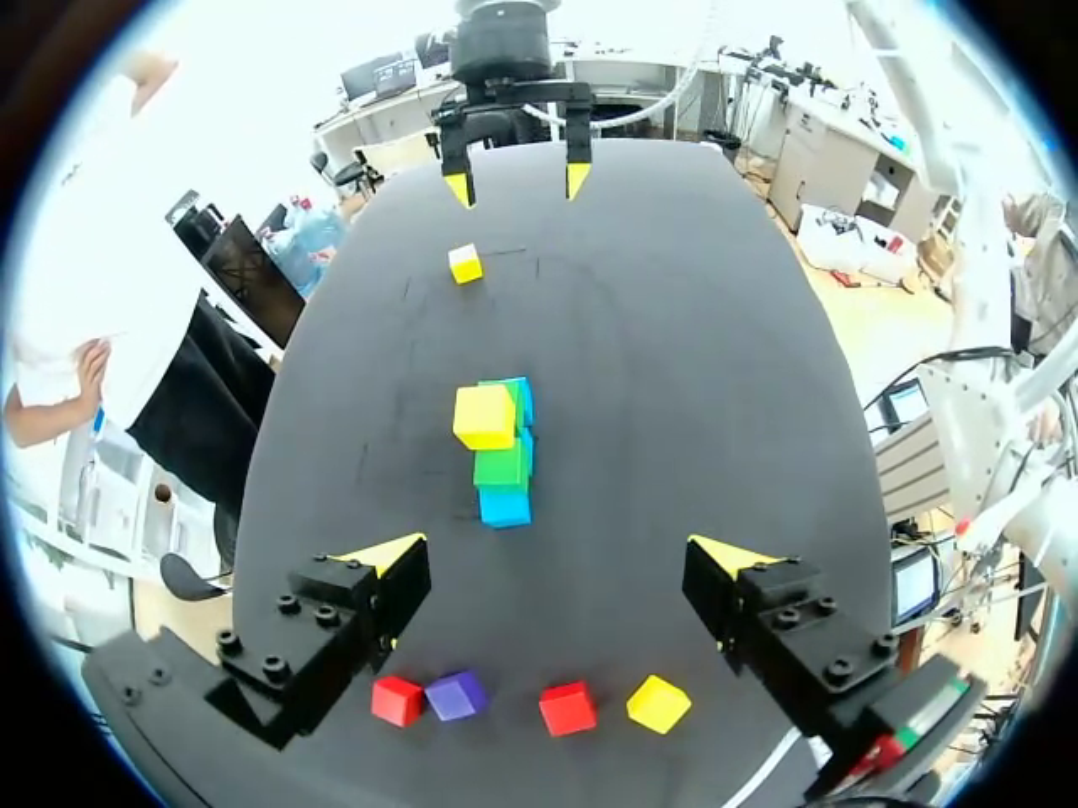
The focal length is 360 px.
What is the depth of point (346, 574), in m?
0.065
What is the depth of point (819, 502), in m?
0.234
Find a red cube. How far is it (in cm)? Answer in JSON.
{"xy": [566, 707], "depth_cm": 17.1}
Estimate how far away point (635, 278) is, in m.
0.357
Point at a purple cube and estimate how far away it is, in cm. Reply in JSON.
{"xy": [458, 697], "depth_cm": 17.6}
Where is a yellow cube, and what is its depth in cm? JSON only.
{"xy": [484, 416], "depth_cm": 20.2}
